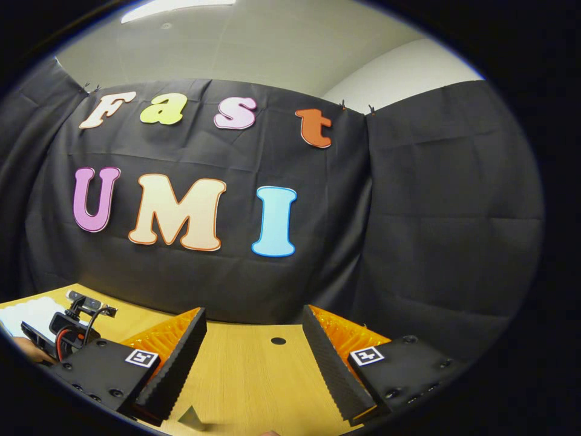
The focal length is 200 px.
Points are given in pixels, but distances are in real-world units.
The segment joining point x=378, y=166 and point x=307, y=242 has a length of 617 mm.
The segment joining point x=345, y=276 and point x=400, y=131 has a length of 908 mm.
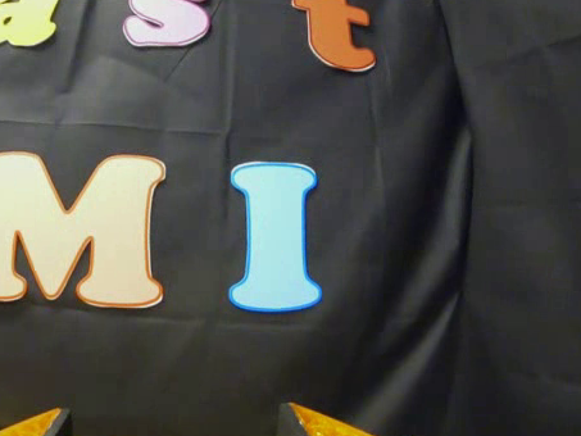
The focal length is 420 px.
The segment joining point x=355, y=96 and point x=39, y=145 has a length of 677 mm.
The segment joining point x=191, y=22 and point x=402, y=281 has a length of 783 mm.
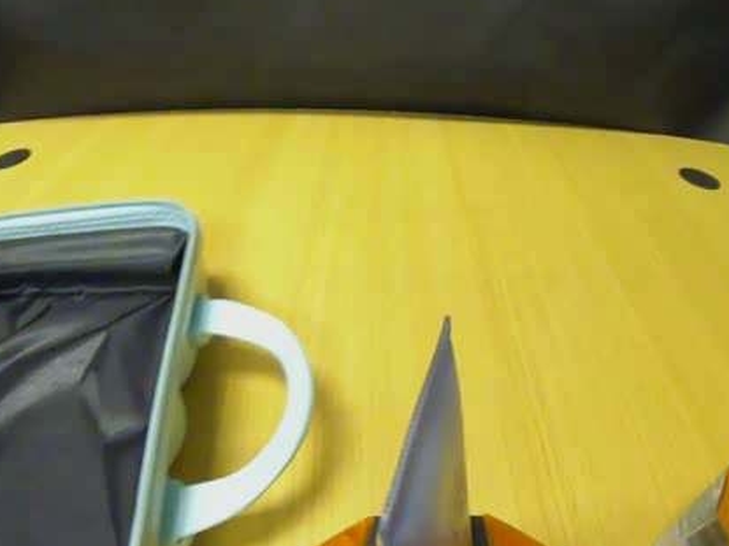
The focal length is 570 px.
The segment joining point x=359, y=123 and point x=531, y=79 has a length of 214 mm.
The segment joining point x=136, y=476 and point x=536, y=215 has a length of 389 mm.
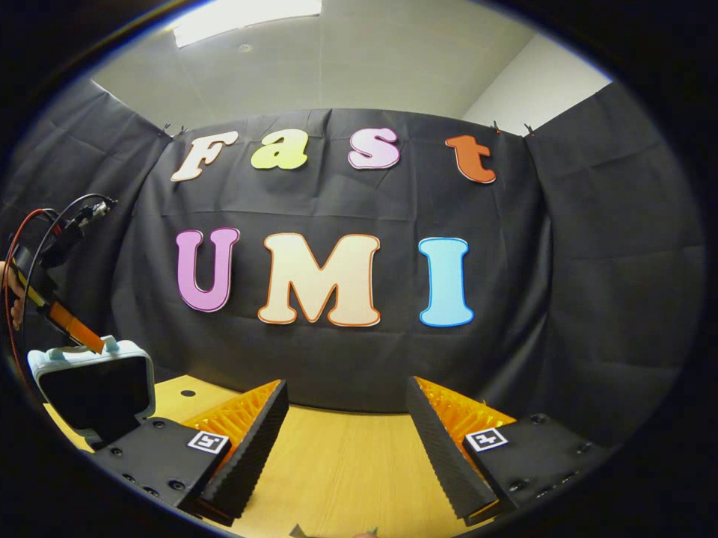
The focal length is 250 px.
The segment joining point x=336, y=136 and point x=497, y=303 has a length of 920 mm.
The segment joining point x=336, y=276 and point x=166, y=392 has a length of 729 mm.
